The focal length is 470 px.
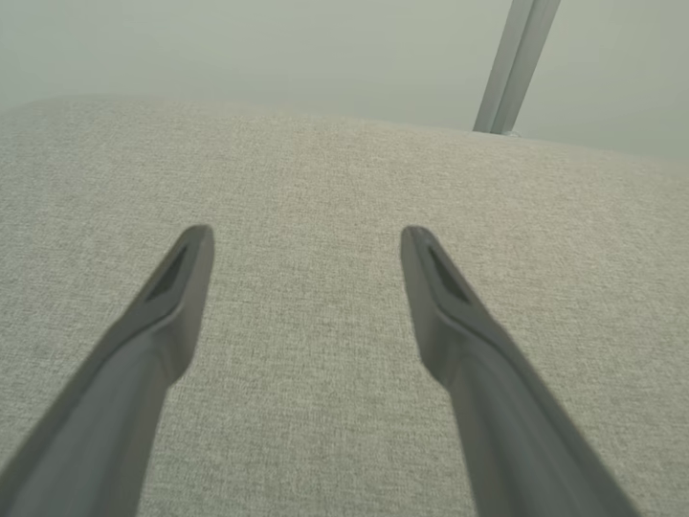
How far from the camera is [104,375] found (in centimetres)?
7.0

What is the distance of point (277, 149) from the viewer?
1.150 ft

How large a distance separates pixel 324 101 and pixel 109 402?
0.720 m

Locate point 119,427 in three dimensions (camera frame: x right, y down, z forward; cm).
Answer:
(-3.2, 2.4, 6.6)

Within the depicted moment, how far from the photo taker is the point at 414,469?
187mm

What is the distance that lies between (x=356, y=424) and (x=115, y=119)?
1.021 ft

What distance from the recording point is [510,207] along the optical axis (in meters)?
0.330

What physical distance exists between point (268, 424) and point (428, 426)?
0.064 meters

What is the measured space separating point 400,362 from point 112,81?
676 millimetres

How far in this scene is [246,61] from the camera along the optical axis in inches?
26.61

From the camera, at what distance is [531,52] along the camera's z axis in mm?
701

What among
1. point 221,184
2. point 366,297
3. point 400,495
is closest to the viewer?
point 400,495

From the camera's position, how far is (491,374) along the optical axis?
0.079 metres

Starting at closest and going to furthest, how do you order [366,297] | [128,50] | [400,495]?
[400,495]
[366,297]
[128,50]

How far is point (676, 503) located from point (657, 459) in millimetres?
17

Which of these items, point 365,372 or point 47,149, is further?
point 47,149

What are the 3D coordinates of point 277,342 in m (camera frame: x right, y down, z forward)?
(-0.030, 0.038, 0.215)

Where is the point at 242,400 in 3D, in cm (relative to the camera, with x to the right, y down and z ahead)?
(-4.1, 5.8, 19.3)

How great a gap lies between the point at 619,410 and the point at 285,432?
5.73 inches

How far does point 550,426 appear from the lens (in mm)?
71

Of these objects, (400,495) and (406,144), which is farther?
(406,144)

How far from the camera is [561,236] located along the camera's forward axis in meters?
0.310

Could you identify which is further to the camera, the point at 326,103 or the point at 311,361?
the point at 326,103
